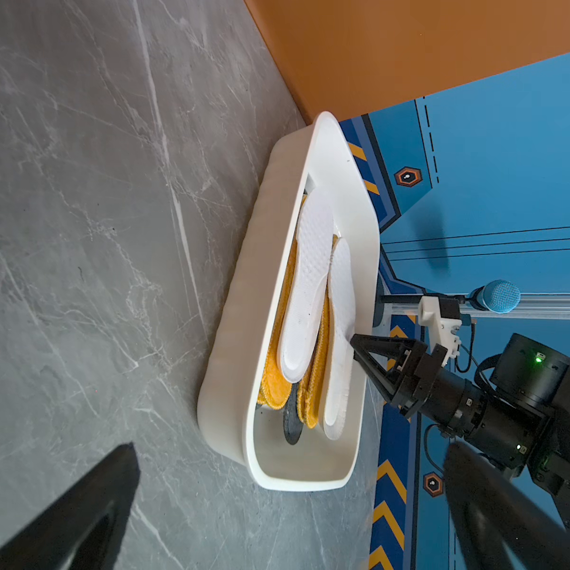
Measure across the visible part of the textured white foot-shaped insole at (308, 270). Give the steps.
Real span ≈ 22.0 cm
Endpoints: (292, 382), (321, 188)
Apparent span = sqrt((321 - 292)^2 + (382 - 188)^2) = 196 px
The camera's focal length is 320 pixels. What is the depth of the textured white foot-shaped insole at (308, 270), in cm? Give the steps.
Distance from the camera = focal length * real span / apparent span = 320 * 22.0 / 196 = 35.9 cm
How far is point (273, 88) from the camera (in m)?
0.390
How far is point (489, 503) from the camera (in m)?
0.077
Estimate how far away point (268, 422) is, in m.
0.350
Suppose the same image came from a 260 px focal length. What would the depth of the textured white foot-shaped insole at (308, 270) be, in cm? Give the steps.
Distance from the camera = focal length * real span / apparent span = 260 * 22.0 / 196 = 29.2 cm
